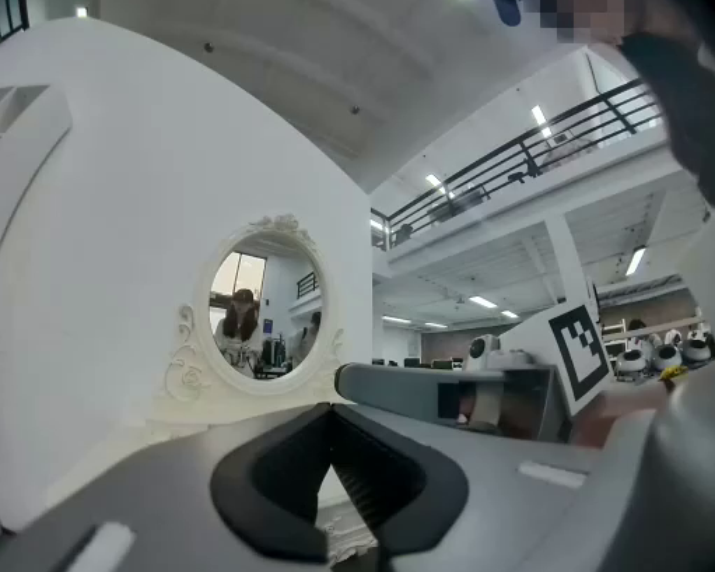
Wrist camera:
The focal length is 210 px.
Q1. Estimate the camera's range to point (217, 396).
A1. 0.53 metres.

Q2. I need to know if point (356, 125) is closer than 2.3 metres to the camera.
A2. No.

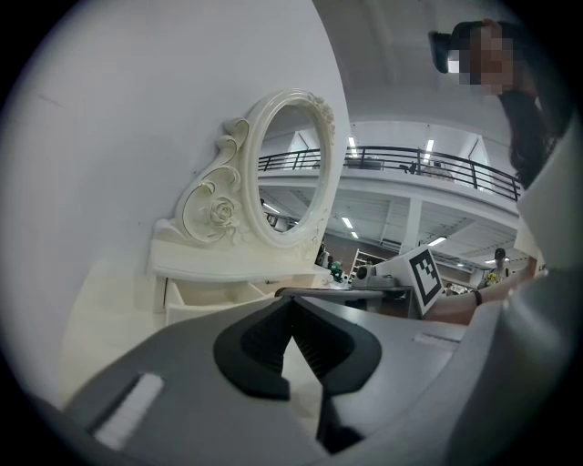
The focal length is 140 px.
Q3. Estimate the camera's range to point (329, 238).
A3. 5.81 metres.

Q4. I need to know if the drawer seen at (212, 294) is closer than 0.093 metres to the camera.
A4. No.

